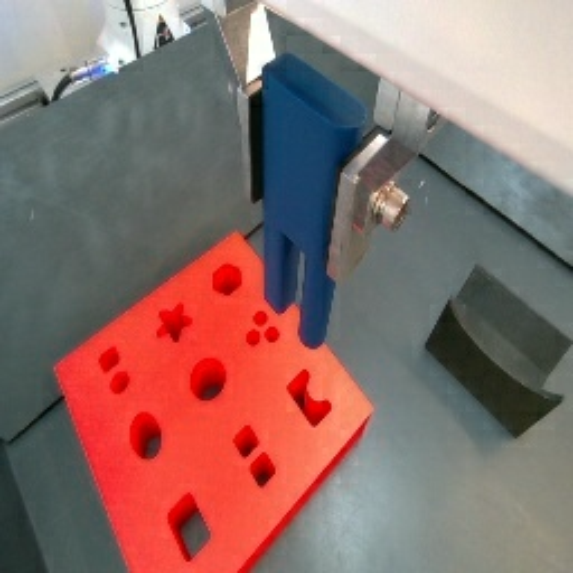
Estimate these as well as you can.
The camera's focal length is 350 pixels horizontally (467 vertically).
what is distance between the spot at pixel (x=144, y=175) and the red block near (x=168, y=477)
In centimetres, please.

roughly 26.1 cm

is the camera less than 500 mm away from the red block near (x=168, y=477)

yes

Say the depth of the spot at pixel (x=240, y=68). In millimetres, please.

roughly 122 mm

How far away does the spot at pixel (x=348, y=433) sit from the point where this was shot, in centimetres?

roughly 32.9 cm

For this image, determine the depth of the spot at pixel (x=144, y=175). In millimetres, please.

roughly 418 mm

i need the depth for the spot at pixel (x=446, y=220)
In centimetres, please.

roughly 53.1 cm

